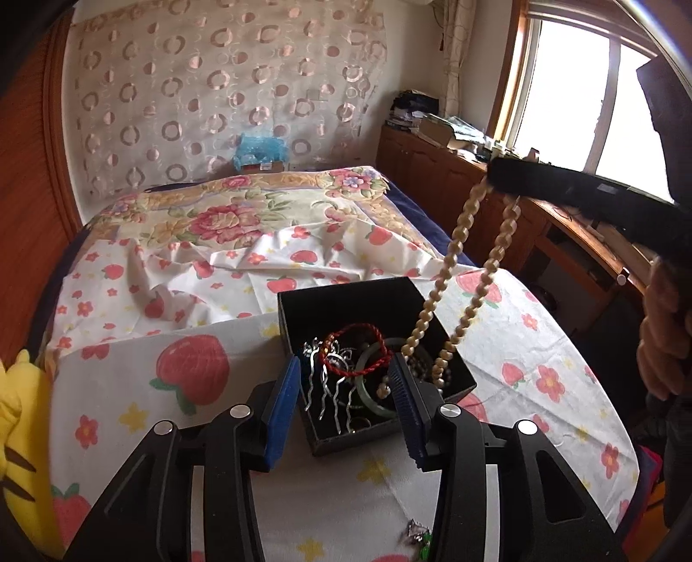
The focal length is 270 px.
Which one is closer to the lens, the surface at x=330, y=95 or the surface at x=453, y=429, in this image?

the surface at x=453, y=429

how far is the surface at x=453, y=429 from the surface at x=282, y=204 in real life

1.074 m

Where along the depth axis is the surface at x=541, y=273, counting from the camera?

1.348 m

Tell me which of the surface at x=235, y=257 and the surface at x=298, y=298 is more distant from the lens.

the surface at x=235, y=257

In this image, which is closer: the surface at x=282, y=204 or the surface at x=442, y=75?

the surface at x=282, y=204

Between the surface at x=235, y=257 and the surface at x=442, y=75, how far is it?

2.028 m

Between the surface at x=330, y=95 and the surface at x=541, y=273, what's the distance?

1.877 m

